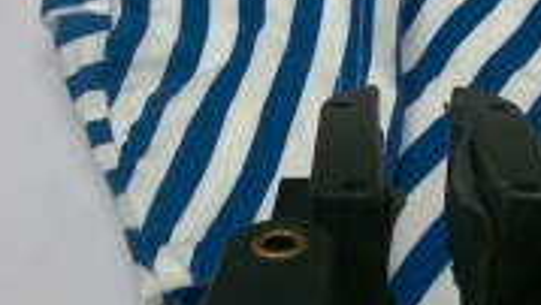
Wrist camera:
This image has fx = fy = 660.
Query: Please tell me the depth of the folded sleeve near (228, 52) as seen from the camera.
A) 43 cm B) 21 cm C) 30 cm
Result: B)
Query: Pixel (101, 227) — depth?
A) 34 cm B) 18 cm
Result: B)
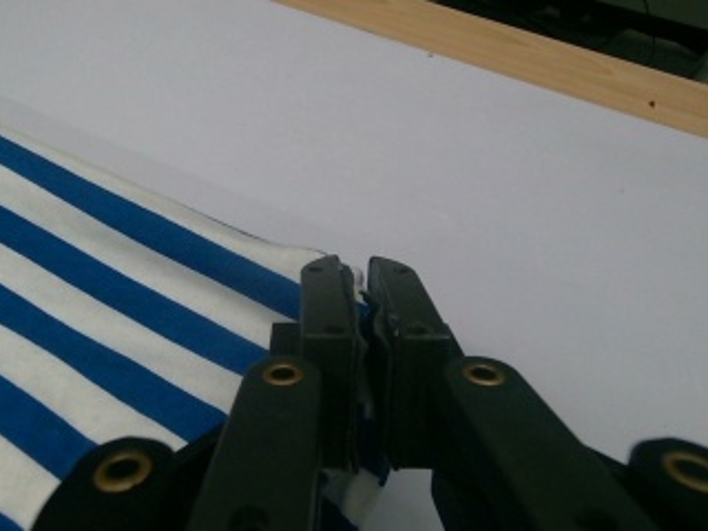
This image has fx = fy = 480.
Query: Please tell me the depth of pixel (169, 89) as seen from the camera.
A) 20 cm B) 14 cm
Result: A)
Query: Pixel (56, 286) — depth?
A) 12 cm B) 6 cm
Result: A)
